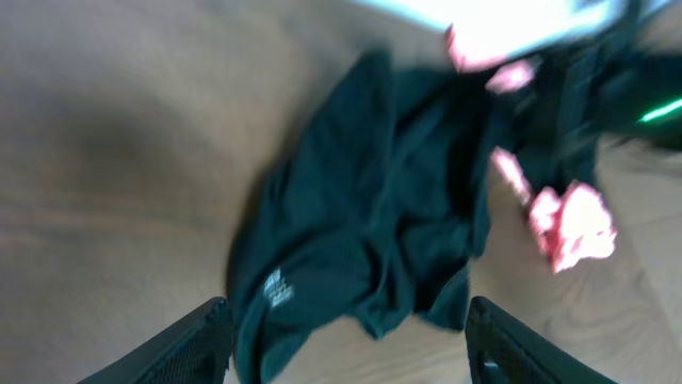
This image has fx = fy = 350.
- depth from camera for the surface at (651,324)
- About 706mm.
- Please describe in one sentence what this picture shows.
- A blurry view shows a crumpled dark teal cloth lying on a brownish surface, with pink and dark items at the upper right and two dark gripper tips at the bottom edge.
- distance camera the point seen at (362,223)
- About 370mm.
- Say which is nearer to the lens: the surface at (577,256) or the surface at (126,154).
- The surface at (126,154).
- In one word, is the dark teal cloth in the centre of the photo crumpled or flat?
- Crumpled
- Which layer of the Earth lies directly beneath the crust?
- The mantle
